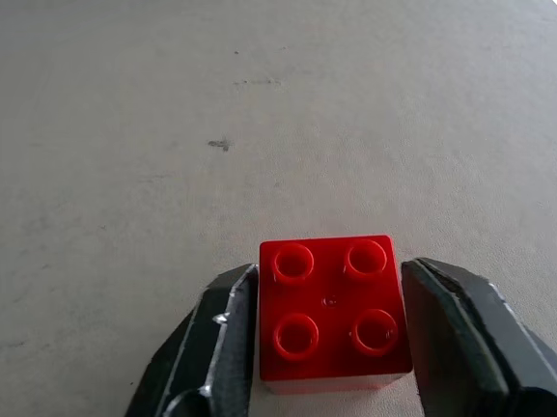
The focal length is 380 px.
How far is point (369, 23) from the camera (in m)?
0.187
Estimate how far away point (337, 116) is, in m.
0.158
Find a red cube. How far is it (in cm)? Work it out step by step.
Position in the image: (334, 335)
Endpoints: (260, 318), (402, 309)
Size in pixels = √((402 - 260)² + (318 - 309)²) = 142 px
Physical size ≈ 3.3 cm
Distance from the camera = focal length × physical size / size in pixels = 380 × 3.3 / 142 = 8.8 cm
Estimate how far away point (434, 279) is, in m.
0.079
